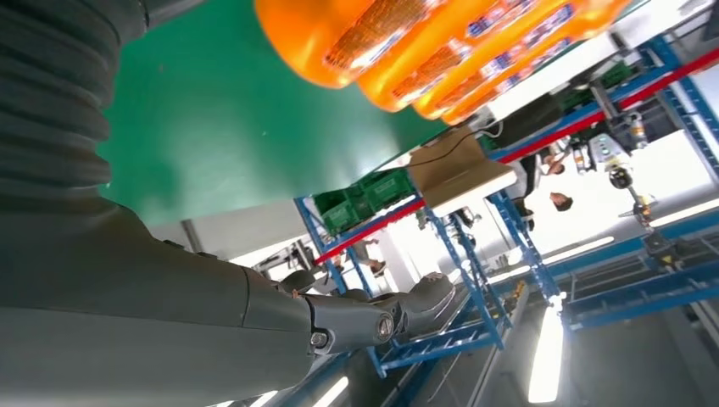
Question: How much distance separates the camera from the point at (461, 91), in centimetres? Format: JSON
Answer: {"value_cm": 33.6}

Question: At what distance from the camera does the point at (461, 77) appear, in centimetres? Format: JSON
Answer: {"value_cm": 32.1}

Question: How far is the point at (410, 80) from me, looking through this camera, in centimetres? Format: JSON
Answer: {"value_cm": 25.1}

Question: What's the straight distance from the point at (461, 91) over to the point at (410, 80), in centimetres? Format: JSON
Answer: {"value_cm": 10.5}

